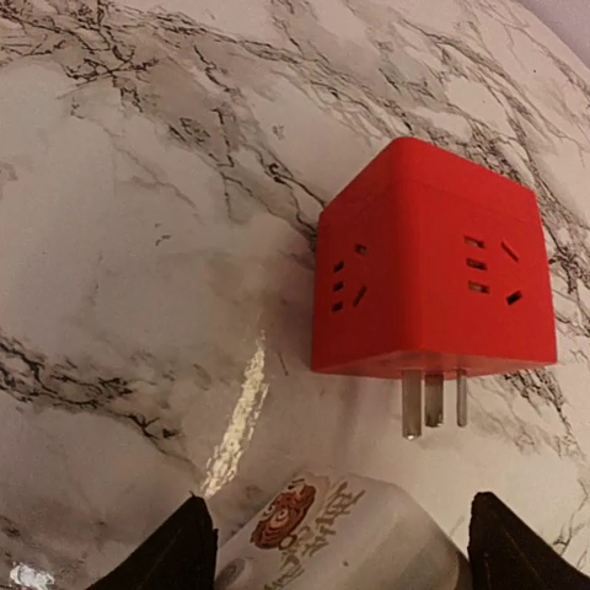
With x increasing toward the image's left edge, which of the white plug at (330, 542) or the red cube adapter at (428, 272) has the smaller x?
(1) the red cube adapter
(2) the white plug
1
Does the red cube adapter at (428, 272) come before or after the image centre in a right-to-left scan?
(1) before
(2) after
1
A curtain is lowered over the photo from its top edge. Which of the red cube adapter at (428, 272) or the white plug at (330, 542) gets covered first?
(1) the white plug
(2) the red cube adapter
2
